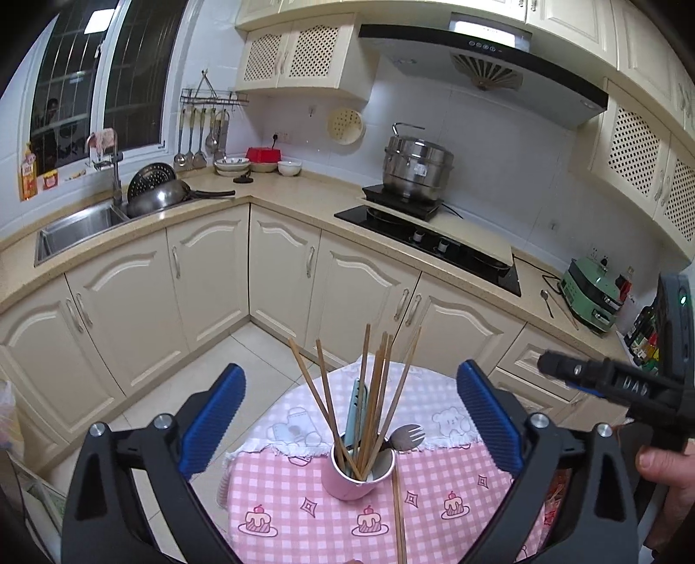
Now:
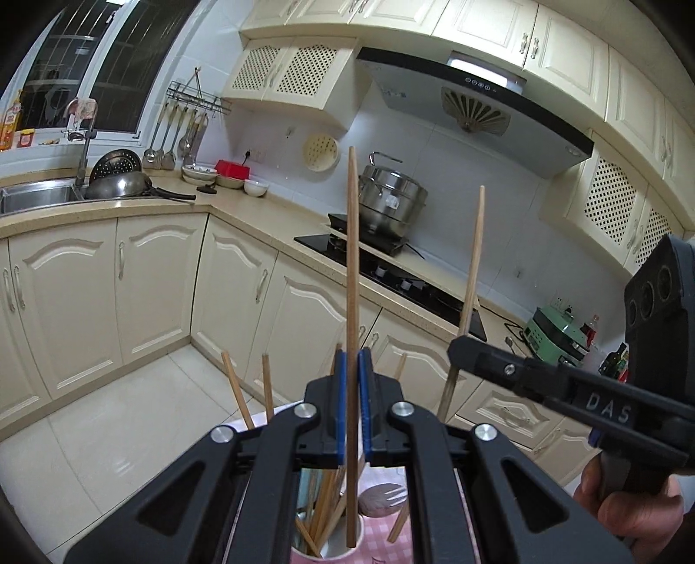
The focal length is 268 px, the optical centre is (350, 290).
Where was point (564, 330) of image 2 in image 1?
[596, 284]
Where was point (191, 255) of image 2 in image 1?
[239, 244]
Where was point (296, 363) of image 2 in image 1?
[350, 328]
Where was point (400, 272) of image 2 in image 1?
[436, 235]
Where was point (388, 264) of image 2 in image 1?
[425, 229]
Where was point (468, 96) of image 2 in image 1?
[476, 58]
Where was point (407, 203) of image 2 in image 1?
[434, 169]
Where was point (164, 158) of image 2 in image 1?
[194, 159]
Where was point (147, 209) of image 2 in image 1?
[192, 214]
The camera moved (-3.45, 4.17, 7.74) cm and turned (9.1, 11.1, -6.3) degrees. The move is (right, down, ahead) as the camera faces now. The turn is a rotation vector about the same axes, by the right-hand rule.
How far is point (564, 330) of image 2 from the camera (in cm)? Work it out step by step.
Same point in image 1: (596, 284)
Lens distortion: too large to triangulate
Estimated depth ≈ 74.6 cm
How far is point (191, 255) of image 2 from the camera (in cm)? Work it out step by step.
Same point in image 1: (239, 244)
Lens distortion: too large to triangulate
Estimated depth ≈ 101.2 cm
